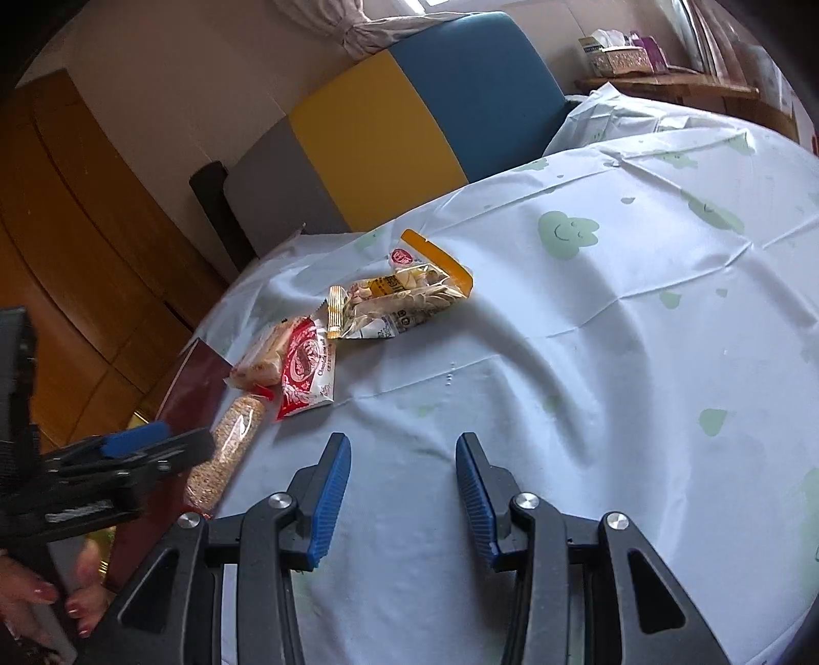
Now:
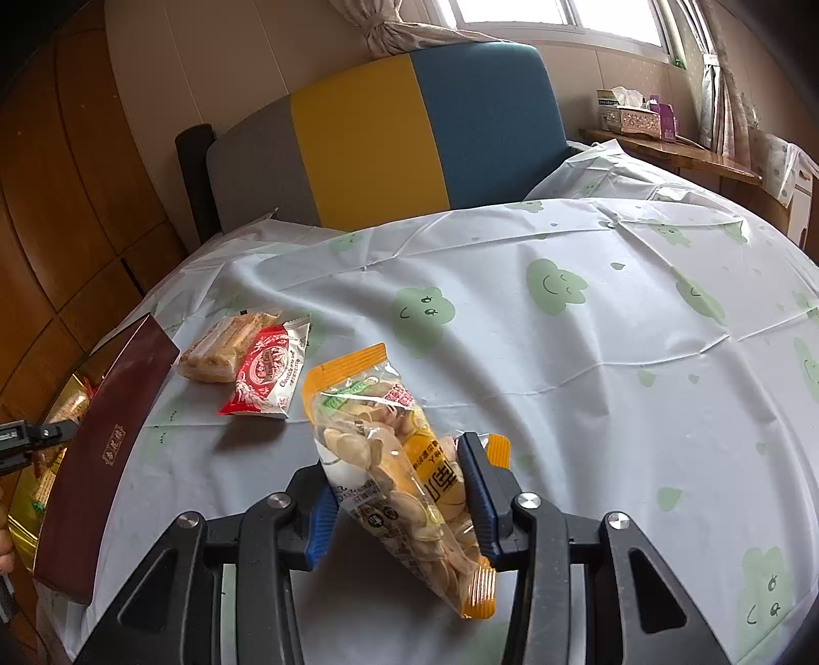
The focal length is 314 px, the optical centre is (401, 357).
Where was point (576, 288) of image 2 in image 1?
[588, 231]
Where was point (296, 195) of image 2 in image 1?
[319, 207]
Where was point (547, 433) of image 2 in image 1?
[573, 371]
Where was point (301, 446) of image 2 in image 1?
[345, 426]
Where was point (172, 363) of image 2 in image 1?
[226, 378]
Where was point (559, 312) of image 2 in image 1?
[573, 256]
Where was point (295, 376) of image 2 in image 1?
[331, 361]
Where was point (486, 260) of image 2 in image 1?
[498, 223]
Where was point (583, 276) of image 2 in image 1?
[594, 218]
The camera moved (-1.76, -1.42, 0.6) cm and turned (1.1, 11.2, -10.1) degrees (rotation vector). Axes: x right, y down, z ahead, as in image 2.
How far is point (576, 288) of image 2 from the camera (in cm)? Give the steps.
Same point in image 1: (588, 231)
Lens distortion: too large to triangulate
Depth ≈ 18.6 cm
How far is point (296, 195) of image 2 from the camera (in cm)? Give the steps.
Same point in image 1: (319, 207)
Lens distortion: too large to triangulate
Depth ≈ 80.8 cm
